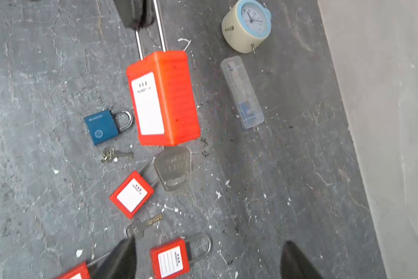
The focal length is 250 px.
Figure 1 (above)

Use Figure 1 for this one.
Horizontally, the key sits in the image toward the left.
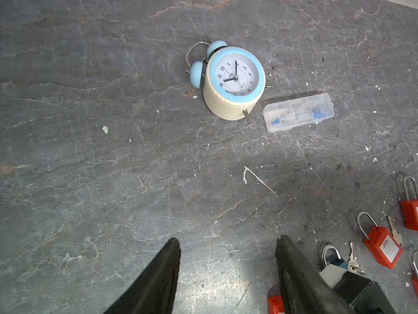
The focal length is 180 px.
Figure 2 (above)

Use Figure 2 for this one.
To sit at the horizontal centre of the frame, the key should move left.
